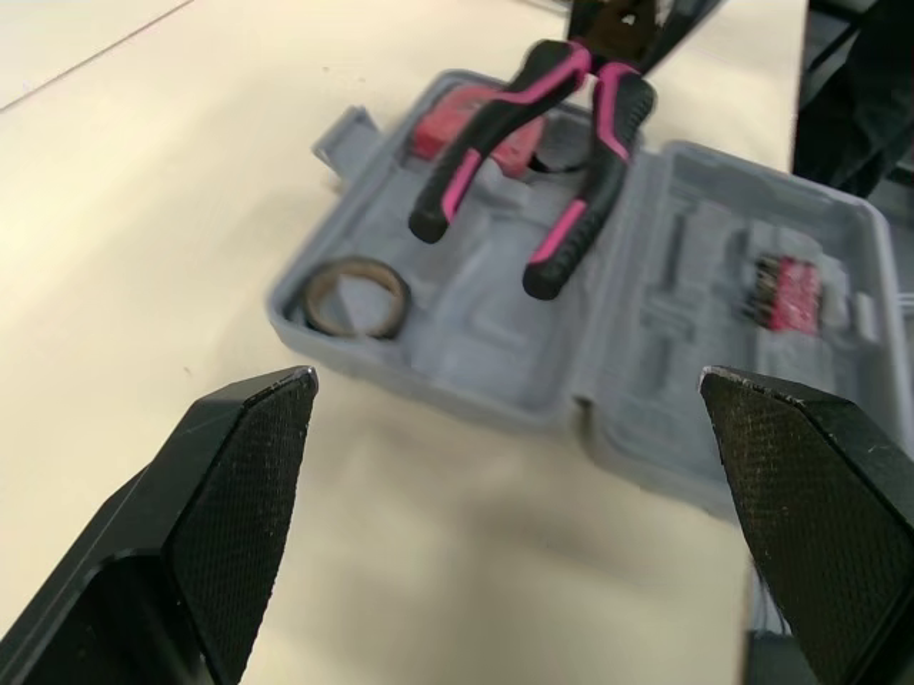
### What depth would a depth sensor at the camera report for the tool case? Tell me briefly.
That's 21.4cm.

### Measure the width of the tape roll from the image. Tell me briefly.
Around 4.2cm across.

### How far away from the viewer does the tape roll sit? Tell me briefly.
22.3cm from the camera.

